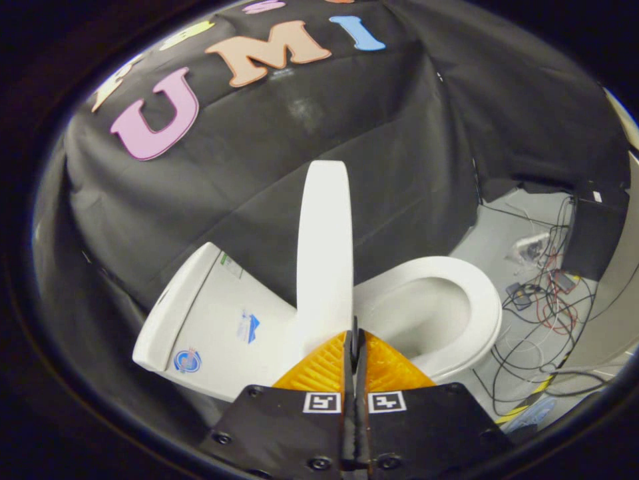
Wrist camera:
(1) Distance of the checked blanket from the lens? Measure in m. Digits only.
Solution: Not found
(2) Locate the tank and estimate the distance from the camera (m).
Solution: (212, 320), 0.336 m
